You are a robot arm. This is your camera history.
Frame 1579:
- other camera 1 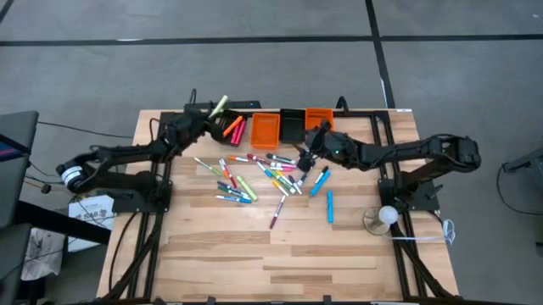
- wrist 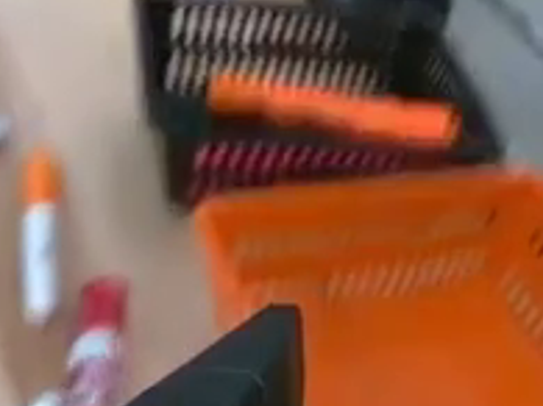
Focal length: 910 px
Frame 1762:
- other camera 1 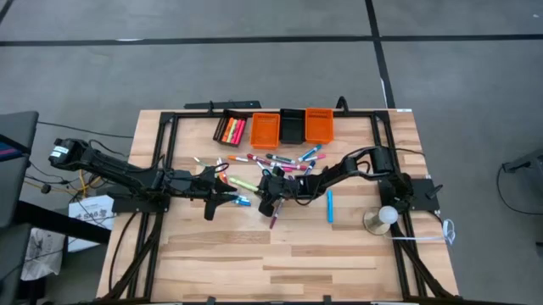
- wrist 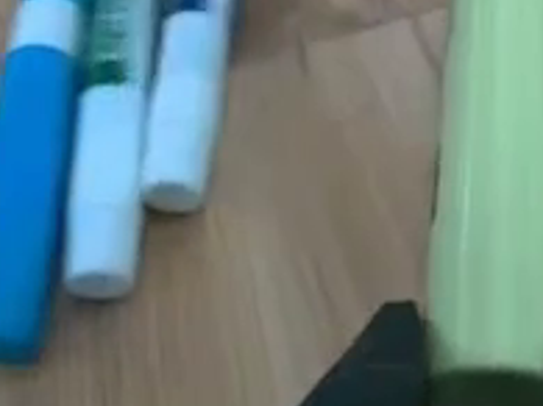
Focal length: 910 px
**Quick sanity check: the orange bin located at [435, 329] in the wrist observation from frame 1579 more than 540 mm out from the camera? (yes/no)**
No

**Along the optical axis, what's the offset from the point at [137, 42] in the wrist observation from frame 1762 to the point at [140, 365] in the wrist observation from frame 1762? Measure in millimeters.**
Approximately -21 mm

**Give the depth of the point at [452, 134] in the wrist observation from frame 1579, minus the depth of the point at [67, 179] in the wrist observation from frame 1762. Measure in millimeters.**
285 mm

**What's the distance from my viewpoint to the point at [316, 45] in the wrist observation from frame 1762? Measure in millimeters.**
Approximately 142 mm

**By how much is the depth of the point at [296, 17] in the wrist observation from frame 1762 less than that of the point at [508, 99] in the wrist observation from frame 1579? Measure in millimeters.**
2012 mm

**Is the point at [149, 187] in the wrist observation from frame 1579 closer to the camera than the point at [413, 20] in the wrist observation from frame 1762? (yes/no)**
No

